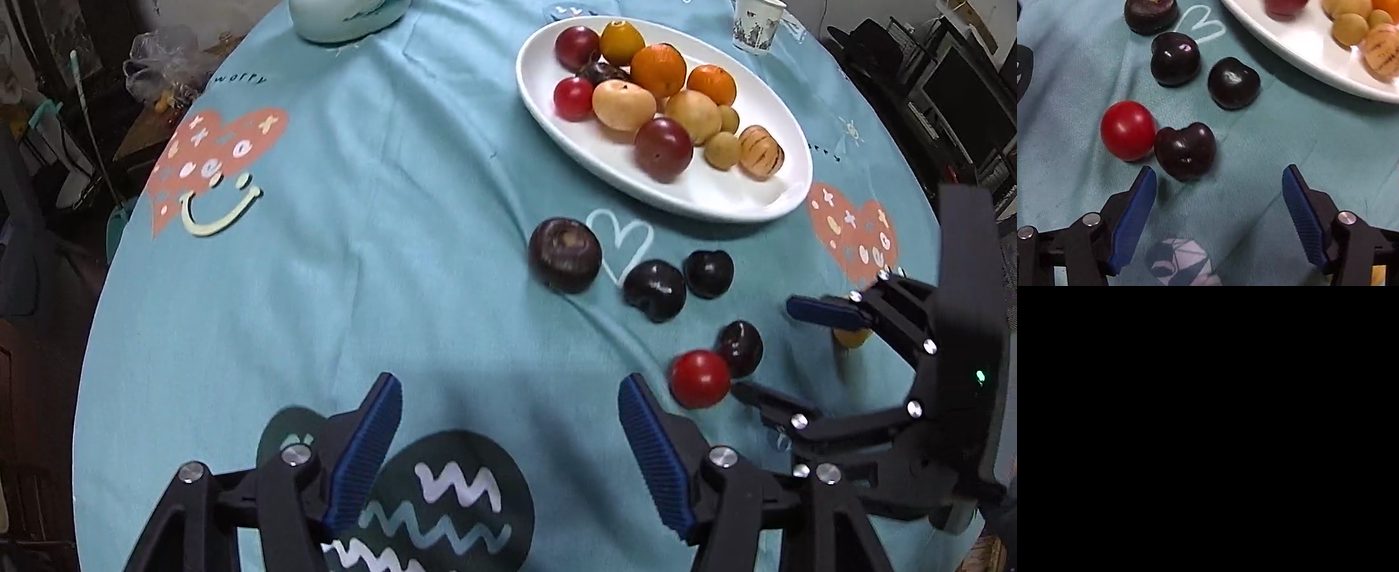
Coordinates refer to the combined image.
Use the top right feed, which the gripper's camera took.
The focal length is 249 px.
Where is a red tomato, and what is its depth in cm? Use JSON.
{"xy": [1127, 130], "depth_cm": 12.0}
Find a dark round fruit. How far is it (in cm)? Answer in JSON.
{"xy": [1151, 9], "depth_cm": 16.5}
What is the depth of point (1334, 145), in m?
0.144
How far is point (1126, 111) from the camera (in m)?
0.124
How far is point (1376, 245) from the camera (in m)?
0.061
